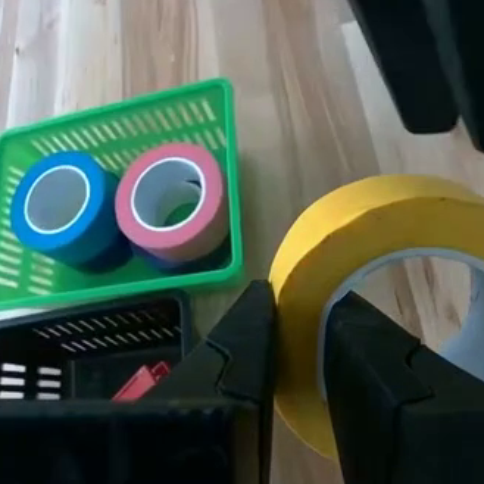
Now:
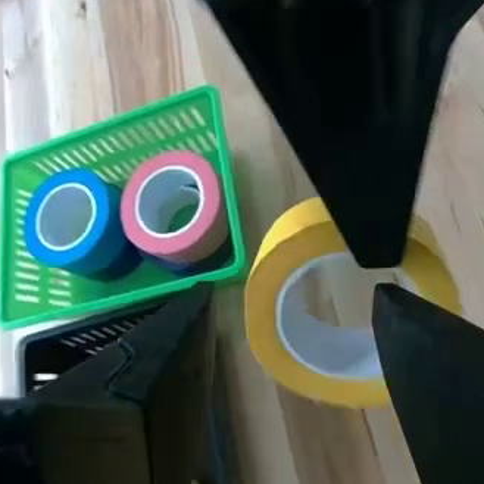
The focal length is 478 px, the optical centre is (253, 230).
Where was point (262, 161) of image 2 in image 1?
[270, 165]
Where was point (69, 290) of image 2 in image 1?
[51, 278]
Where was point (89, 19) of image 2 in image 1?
[108, 6]
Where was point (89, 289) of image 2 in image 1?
[71, 278]
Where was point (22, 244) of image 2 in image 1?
[7, 224]
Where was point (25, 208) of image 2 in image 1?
[15, 187]
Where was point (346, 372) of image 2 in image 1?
hidden
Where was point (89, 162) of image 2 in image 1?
[88, 146]
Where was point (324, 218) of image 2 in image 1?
moved
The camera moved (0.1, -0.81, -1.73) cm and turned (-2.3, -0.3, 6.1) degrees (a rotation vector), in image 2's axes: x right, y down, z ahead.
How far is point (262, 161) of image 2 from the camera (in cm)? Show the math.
In image 1: (270, 165)
Lens distortion: small
With the camera's turn undone = (270, 165) rotated by (2.3, 0.3, -6.1) degrees = (265, 144)
Shift in y = 144 − 161 = -17 px
Pixels from centre = 144 − 230 = -86 px
Depth = (focal length × move down − pixels from centre × move ahead) ÷ shift = (478 × (-0.81) − (-86) × (-1.73)) ÷ (-17) = (-387.18 − 148.78) ÷ (-17) = -535.96 ÷ (-17) = 31.5 cm
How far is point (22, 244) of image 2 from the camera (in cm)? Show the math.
In image 1: (7, 224)
Lens distortion: small
With the camera's turn undone = (7, 224) rotated by (2.3, 0.3, -6.1) degrees = (10, 231)
Shift in y = 231 − 244 = -13 px
Pixels from centre = 231 − 230 = 1 px
Depth = (focal length × move down − pixels from centre × move ahead) ÷ shift = (478 × (-0.81) − 1 × (-1.73)) ÷ (-13) = (-387.18 − (-1.73)) ÷ (-13) = -385.45 ÷ (-13) = 29.6 cm
